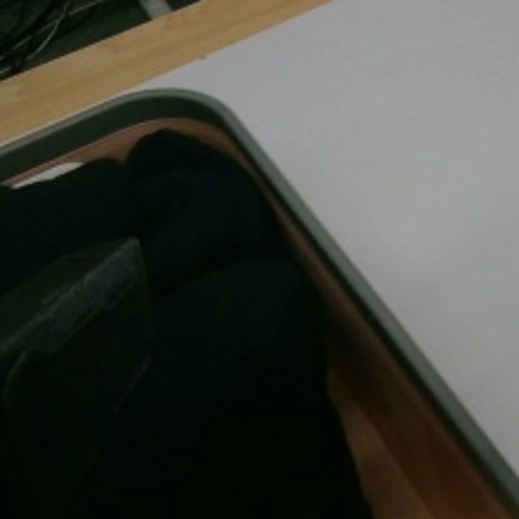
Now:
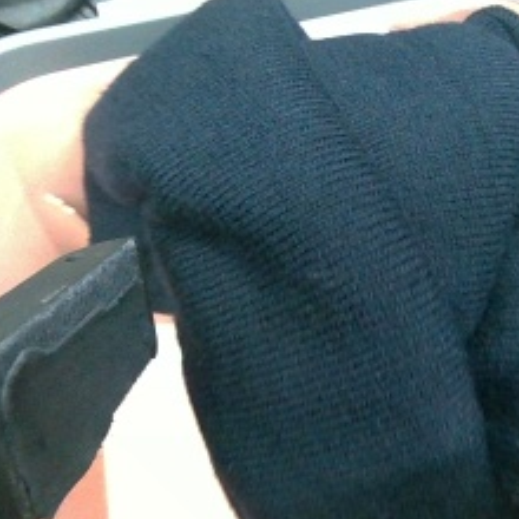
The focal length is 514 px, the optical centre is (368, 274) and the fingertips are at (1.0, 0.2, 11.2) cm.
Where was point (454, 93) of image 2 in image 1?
[58, 221]
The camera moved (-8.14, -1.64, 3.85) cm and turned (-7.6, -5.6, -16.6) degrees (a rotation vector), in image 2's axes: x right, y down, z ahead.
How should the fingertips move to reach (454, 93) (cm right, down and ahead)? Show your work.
In image 1: (58, 221)
Lens distortion: small
Corrected for the turn = (58, 221) rotated by (7.6, 5.6, 16.6) degrees = (150, 77)
Disparity in x = 150 − 454 = -304 px
Pixels from centre = 150 − 368 = -218 px
Depth = (focal length × move right − pixels from centre × move ahead) / disparity = (514 × (-8.14) − (-218) × 3.85) / (-304) = (-4183.96 − (-839.3)) / (-304) = -3344.66 / (-304) = 11.0 cm
Right of the camera = (x − centre x) × depth / focal length = (454 − 368) × 11.0 / 514 = 1.8 cm
Down from the camera = (y − centre y) × depth / focal length = (93 − 274) × 11.0 / 514 = -3.9 cm
From the fingertips = (right, down, depth) − fingertips = (1.8, -3.9, 11.0) − (1.0, 0.2, 11.2) = (0.8, -4.1, -0.2) cm
Between the fingers? no
